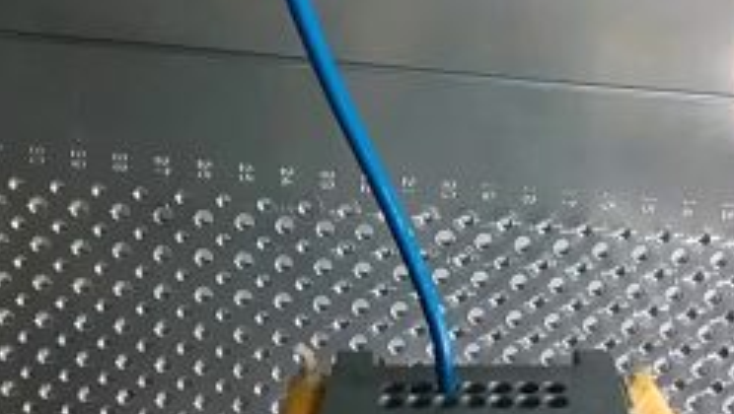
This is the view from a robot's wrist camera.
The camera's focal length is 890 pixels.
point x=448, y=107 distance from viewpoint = 43.0 centimeters
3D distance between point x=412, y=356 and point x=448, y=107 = 13.0 centimeters
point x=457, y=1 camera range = 41.9 centimeters
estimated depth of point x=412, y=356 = 46.2 centimeters
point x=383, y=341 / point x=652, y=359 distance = 14.1 centimeters
